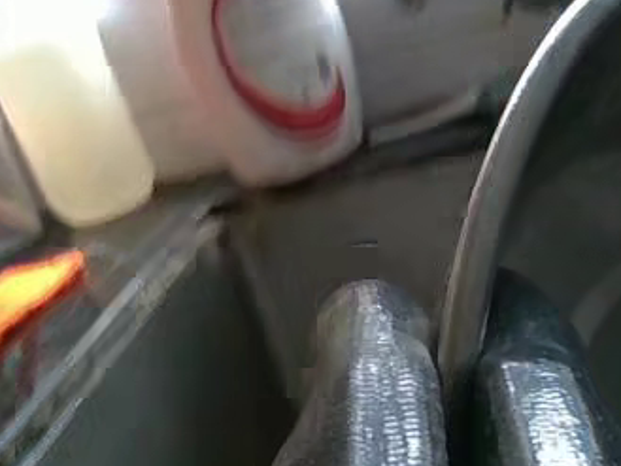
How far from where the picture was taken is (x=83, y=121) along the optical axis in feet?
1.513

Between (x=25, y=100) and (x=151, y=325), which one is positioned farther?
(x=25, y=100)

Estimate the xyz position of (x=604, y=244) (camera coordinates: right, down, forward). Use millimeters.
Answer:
(57, 2, 140)

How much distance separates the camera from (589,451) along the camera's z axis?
0.196 ft

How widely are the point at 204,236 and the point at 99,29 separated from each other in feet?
0.518

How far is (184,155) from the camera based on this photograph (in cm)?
50.1

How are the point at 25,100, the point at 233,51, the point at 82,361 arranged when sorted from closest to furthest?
the point at 82,361
the point at 233,51
the point at 25,100

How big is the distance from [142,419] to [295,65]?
0.201 metres

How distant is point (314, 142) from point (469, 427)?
353mm

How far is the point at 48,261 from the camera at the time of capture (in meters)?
0.436

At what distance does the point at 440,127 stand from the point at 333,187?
0.071 metres

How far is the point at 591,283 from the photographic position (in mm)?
138

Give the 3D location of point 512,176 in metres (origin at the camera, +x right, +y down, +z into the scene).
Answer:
(0.023, -0.006, 0.083)

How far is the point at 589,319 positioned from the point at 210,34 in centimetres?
30.6

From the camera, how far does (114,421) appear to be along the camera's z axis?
0.979 ft

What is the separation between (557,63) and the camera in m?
0.088

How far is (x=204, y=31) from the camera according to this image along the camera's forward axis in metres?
0.399

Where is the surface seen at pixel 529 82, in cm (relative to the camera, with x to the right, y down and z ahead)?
(2.6, -1.8, 8.7)

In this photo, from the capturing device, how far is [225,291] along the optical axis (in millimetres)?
416

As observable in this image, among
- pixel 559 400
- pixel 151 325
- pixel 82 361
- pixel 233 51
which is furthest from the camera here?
pixel 233 51

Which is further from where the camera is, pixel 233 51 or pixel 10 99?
pixel 10 99
